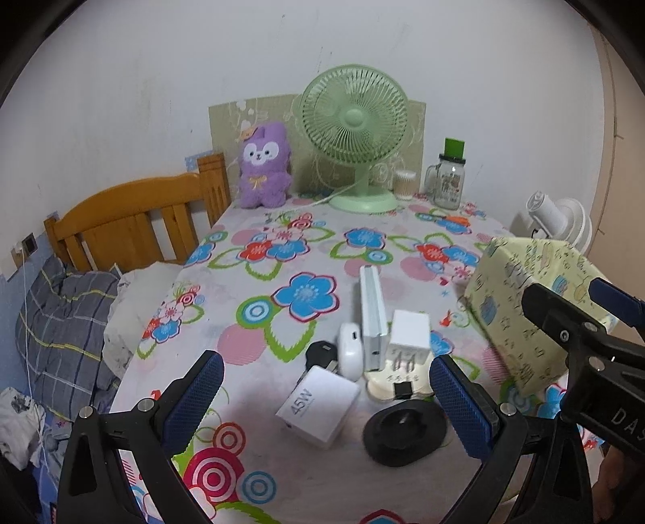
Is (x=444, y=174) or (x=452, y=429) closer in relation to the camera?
(x=452, y=429)

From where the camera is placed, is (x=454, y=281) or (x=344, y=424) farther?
(x=454, y=281)

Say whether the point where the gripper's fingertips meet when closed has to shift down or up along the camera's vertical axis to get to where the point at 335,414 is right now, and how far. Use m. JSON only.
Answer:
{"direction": "down", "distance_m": 0.065}

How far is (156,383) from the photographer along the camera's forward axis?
0.200 metres

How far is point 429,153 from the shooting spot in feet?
1.992

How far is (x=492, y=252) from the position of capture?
0.733 ft

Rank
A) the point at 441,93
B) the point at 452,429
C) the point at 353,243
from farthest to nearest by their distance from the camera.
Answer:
1. the point at 441,93
2. the point at 353,243
3. the point at 452,429

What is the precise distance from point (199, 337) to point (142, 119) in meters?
0.703

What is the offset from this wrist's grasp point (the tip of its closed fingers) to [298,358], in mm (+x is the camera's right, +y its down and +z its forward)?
(-26, 41, 105)

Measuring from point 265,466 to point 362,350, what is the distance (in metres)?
0.124

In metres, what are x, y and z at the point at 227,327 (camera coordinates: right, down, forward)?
(-0.112, 0.053, 0.268)

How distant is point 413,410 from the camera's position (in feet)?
0.551

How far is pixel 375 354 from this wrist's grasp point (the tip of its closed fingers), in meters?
0.084

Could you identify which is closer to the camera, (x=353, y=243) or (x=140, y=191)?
(x=353, y=243)

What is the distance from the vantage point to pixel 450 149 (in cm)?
48.7

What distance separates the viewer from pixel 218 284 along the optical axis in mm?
334

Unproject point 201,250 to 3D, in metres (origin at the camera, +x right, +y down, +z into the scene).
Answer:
(-0.229, -0.058, 0.417)

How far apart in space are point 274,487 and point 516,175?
40.39 inches

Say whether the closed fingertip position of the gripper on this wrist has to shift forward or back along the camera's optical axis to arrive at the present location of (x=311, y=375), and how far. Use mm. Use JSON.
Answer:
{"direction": "forward", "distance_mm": 62}

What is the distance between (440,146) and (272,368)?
72.2cm

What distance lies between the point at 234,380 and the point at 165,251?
722 millimetres

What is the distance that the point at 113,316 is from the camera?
362 millimetres

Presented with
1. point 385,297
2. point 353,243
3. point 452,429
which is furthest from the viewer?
point 353,243

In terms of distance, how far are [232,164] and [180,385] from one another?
0.670 m

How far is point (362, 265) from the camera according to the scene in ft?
1.202

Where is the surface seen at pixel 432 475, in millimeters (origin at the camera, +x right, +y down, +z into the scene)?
(83, 149, 134)

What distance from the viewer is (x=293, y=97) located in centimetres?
50.4
